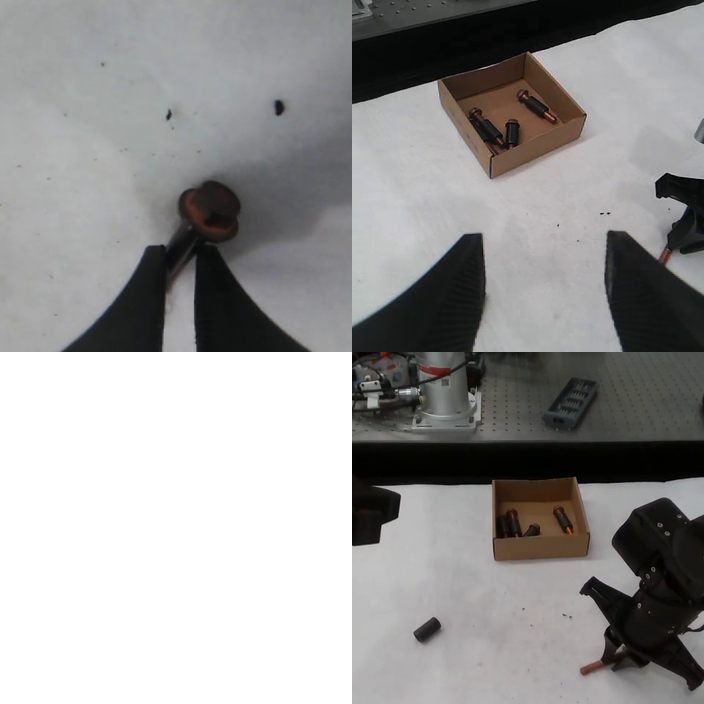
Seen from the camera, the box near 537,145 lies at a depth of 0.466 m.
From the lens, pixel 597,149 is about 0.510 m away.
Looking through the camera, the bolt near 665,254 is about 0.430 m away.
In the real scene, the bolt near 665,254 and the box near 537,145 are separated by 0.203 m, point to point.
